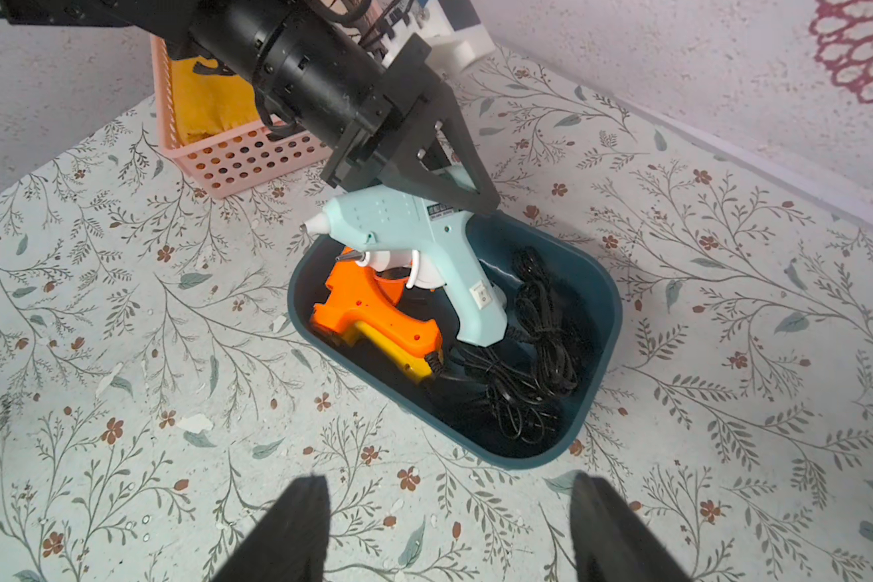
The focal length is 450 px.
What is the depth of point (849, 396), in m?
0.349
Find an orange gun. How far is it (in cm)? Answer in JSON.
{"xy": [358, 313], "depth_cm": 36.0}
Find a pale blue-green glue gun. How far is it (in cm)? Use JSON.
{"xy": [402, 230], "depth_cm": 26.6}
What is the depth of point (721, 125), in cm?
49.5
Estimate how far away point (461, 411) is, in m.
0.359
